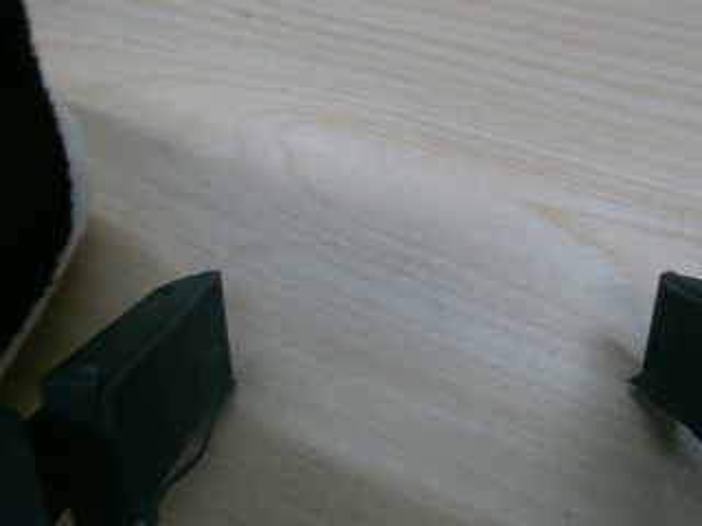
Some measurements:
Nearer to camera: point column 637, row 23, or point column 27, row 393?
Point column 27, row 393.
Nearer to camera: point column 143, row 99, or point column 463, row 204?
Point column 463, row 204.
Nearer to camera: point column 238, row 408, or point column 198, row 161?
Point column 238, row 408.
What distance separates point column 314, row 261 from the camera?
4.5 in.
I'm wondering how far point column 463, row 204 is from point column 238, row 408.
2.8 in.
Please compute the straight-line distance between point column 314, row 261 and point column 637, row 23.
5.1 in.
